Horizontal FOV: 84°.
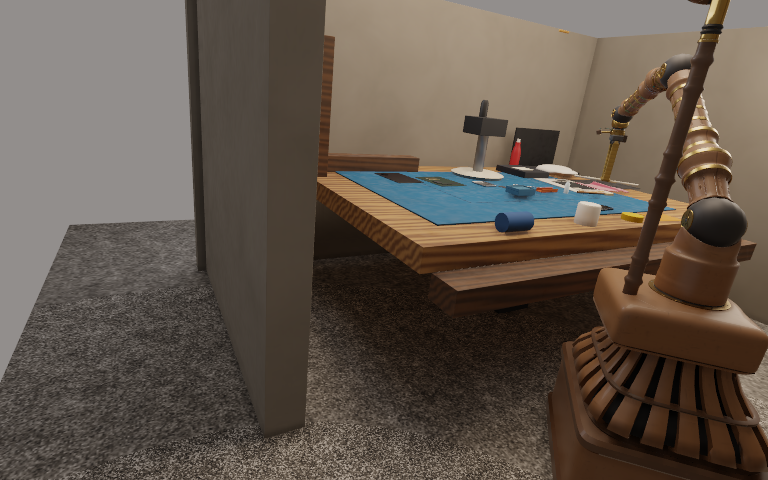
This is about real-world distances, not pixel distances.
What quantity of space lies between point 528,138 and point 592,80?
2.908 ft

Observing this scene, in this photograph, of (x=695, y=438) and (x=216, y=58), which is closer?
(x=695, y=438)

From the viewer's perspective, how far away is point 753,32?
279.8 cm

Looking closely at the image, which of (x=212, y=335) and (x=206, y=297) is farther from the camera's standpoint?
(x=206, y=297)

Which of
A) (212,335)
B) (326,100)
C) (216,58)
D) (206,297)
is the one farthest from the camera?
(206,297)

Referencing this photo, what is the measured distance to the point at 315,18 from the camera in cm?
113.5

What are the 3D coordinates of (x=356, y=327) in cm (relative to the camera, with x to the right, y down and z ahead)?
(-14.8, 47.0, 229.3)

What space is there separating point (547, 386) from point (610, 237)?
74.1cm

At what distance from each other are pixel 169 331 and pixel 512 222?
168.4 cm

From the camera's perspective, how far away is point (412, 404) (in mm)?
1760

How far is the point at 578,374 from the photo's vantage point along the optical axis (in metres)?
1.422

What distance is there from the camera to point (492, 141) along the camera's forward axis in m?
3.563

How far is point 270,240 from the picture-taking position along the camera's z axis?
1280mm

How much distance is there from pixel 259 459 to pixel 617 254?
1.684 m

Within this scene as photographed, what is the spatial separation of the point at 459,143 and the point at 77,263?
109.85 inches

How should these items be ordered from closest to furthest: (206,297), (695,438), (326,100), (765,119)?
(695,438) → (326,100) → (206,297) → (765,119)

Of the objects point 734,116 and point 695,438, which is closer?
point 695,438

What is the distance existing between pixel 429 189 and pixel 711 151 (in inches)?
50.99

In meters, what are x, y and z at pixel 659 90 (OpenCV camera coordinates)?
(1.117, -0.606, 1.731)

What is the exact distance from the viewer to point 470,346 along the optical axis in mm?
2227

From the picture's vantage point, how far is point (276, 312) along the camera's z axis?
4.494 feet

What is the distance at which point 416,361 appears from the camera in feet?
6.730

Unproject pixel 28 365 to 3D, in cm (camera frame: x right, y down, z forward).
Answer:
(-145.9, 51.5, 175.2)
